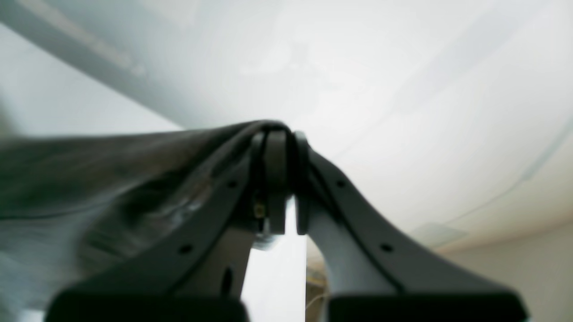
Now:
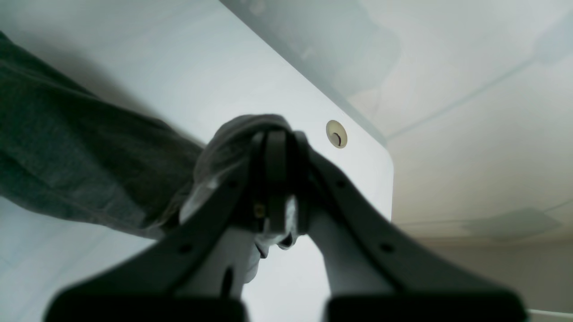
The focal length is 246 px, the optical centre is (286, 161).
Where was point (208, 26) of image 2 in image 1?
[97, 111]
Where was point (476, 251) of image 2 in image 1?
hidden
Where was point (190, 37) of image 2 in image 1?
[74, 125]
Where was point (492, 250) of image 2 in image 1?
hidden
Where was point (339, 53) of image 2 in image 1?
[241, 115]
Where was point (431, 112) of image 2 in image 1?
[331, 156]
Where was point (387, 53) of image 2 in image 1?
[281, 113]
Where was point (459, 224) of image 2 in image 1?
hidden
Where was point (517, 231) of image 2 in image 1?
[431, 242]
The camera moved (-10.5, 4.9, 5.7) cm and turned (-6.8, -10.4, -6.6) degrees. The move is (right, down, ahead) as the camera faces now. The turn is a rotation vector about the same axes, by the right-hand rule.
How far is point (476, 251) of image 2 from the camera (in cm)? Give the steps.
Same point in image 1: hidden, so can't triangulate
Depth by eye ~ 118.8 cm
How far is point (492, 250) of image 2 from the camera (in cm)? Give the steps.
Same point in image 1: hidden, so can't triangulate
Depth by eye ~ 114.3 cm
